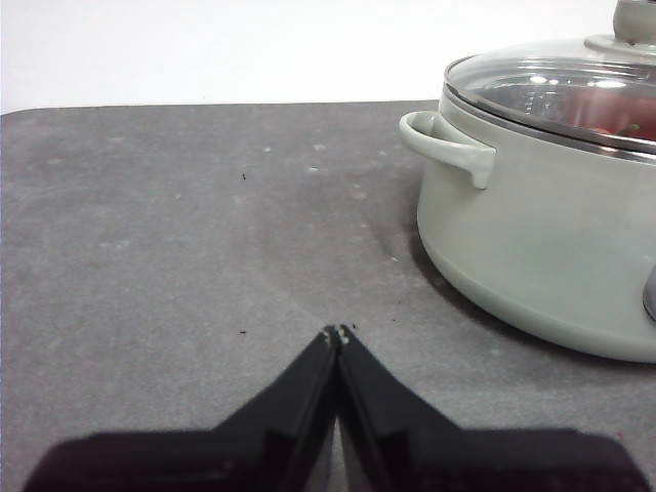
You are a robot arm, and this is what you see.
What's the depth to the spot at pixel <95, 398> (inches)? 10.0
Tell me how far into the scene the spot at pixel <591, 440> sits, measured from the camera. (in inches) 2.2
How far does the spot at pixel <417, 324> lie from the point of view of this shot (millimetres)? 311
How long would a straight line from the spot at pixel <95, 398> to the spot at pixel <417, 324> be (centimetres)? 19.6
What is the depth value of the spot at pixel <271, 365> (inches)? 10.9
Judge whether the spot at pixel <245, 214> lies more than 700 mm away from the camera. nope
